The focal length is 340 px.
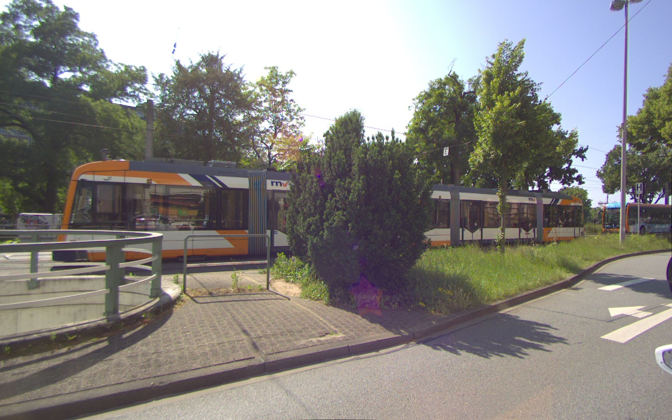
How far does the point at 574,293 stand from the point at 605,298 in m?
0.59

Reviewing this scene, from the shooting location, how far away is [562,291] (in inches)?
283

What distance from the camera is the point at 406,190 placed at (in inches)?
233

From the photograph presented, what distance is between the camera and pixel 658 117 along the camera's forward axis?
22814 millimetres

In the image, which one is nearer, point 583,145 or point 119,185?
point 119,185

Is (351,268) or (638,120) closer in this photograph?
(351,268)

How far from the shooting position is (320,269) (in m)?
6.14

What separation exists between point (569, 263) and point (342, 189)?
27.3 ft

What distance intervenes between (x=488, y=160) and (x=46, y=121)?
3002cm

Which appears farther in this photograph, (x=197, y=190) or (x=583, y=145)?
(x=583, y=145)

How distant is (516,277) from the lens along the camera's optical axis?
747 cm

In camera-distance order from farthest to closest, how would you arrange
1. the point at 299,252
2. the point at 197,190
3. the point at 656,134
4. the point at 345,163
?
the point at 656,134, the point at 197,190, the point at 299,252, the point at 345,163

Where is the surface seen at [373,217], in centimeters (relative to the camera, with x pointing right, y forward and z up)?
(59, 582, -8)

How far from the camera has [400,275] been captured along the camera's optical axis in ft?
22.5

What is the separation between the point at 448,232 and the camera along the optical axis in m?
18.1

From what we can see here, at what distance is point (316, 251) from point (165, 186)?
7.44m

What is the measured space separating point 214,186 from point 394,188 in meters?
8.10

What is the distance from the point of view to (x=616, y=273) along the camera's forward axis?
964 cm

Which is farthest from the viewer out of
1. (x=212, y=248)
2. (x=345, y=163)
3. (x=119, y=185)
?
(x=212, y=248)

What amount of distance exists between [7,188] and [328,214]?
4389 cm

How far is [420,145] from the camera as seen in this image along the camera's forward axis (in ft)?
104

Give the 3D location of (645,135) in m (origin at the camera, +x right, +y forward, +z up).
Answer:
(22.10, 24.80, 5.30)

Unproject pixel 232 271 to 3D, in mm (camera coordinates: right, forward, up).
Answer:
(-2663, 8631, -1421)
